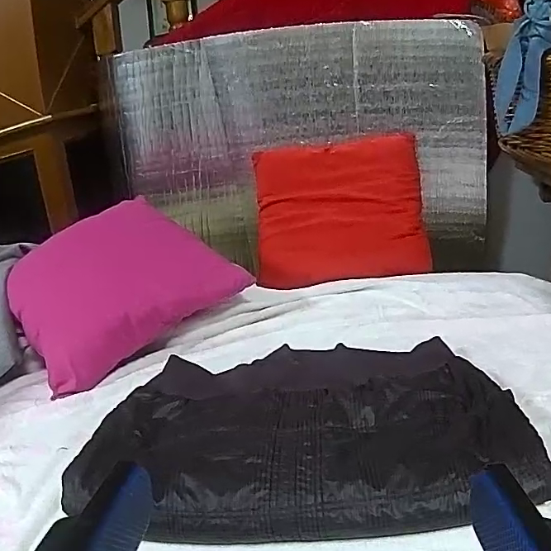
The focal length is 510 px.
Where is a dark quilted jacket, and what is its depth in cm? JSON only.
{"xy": [309, 453], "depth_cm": 50.4}
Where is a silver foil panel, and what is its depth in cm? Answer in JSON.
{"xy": [299, 92], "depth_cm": 117.8}
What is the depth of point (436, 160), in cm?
122.0
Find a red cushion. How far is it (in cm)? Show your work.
Location: (340, 216)
Opposite edges: (256, 220), (422, 201)
Apparent span = √((422 − 256)² + (220 − 201)²) = 167 px
Real span ≈ 40.0 cm
Depth = focal length × real span / apparent span = 510 × 40.0 / 167 = 122.2 cm
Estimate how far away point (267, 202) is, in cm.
121.9
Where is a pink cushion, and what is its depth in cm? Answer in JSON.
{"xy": [116, 292], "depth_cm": 81.6}
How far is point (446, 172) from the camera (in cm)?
122.6
